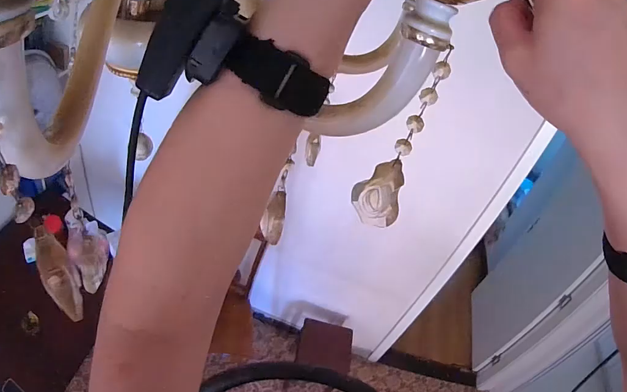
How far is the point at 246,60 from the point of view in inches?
6.73

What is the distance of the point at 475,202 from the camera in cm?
142.1

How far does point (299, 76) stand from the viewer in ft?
0.59

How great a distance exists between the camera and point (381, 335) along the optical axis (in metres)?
2.38

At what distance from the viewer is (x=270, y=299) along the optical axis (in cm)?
238.0

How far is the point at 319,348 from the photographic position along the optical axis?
81.28 inches

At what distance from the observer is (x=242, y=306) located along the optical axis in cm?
215.3

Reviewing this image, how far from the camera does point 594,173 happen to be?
153 mm
